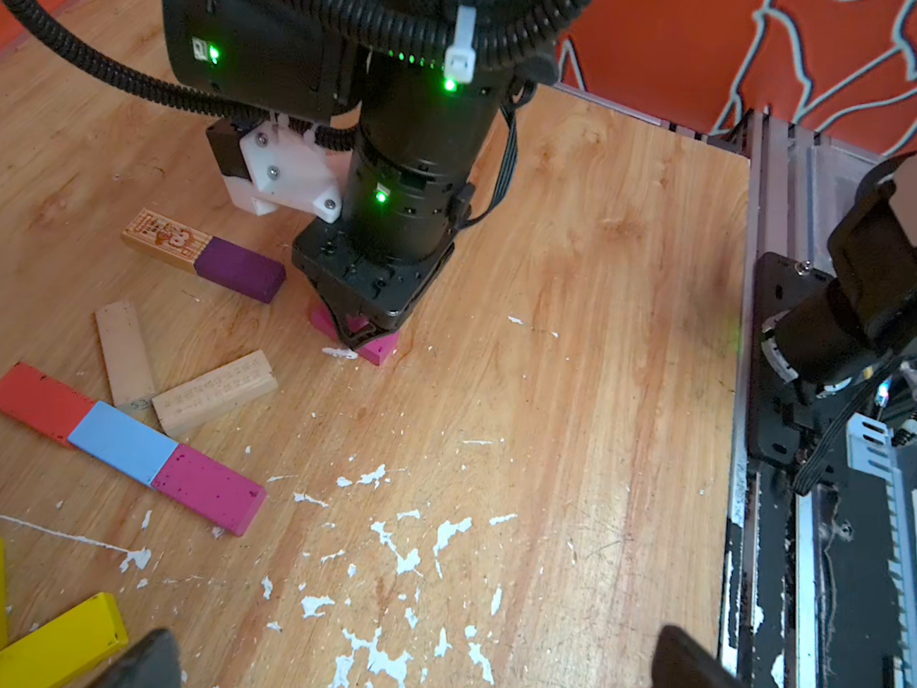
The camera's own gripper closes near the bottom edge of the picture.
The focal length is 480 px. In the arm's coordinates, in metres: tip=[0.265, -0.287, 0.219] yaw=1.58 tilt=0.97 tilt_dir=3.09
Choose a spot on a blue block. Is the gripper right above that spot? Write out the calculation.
Blue block: pixel (108, 436)
Spot straight below the gripper: (383, 655)
Error right in the picture: about -0.173 m
Error up in the picture: about 0.112 m
Picture right, in the arm's axes = (cos(yaw), sin(yaw)) = (cos(1.58), sin(1.58)) = (-0.009, 1.000)
Picture up, in the arm's axes = (-sin(yaw), cos(yaw)) = (-1.000, -0.009)
Move = error right * picture right + error up * picture up = -0.173 * (-0.009, 1.000) + 0.112 * (-1.000, -0.009) = (-0.110, -0.174) m
Target = tip + move = (0.265, -0.287) + (-0.110, -0.174) = (0.155, -0.461) m
Distance to move = sqrt((-0.110)^2 + (-0.174)^2) = 0.206 m
Lined up (within 0.02 m)? 0.206 >= 0.02, so no
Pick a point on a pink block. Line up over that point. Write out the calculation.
Pink block: pixel (221, 495)
Spot straight below the gripper: (383, 655)
Error right in the picture: about -0.100 m
Error up in the picture: about 0.080 m
Picture right, in the arm's axes = (cos(yaw), sin(yaw)) = (cos(1.58), sin(1.58)) = (-0.009, 1.000)
Picture up, in the arm's axes = (-sin(yaw), cos(yaw)) = (-1.000, -0.009)
Move = error right * picture right + error up * picture up = -0.100 * (-0.009, 1.000) + 0.080 * (-1.000, -0.009) = (-0.079, -0.101) m
Target = tip + move = (0.265, -0.287) + (-0.079, -0.101) = (0.186, -0.388) m
Distance to move = sqrt((-0.079)^2 + (-0.101)^2) = 0.128 m
Lined up before moving (within 0.02 m)? 0.128 >= 0.02, so no
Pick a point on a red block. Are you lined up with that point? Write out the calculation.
Red block: pixel (34, 398)
Spot straight below the gripper: (383, 655)
Error right in the picture: about -0.225 m
Error up in the picture: about 0.134 m
Picture right, in the arm's axes = (cos(yaw), sin(yaw)) = (cos(1.58), sin(1.58)) = (-0.009, 1.000)
Picture up, in the arm's axes = (-sin(yaw), cos(yaw)) = (-1.000, -0.009)
Move = error right * picture right + error up * picture up = -0.225 * (-0.009, 1.000) + 0.134 * (-1.000, -0.009) = (-0.132, -0.226) m
Target = tip + move = (0.265, -0.287) + (-0.132, -0.226) = (0.133, -0.513) m
Distance to move = sqrt((-0.132)^2 + (-0.226)^2) = 0.262 m
Lined up (within 0.02 m)? 0.262 >= 0.02, so no
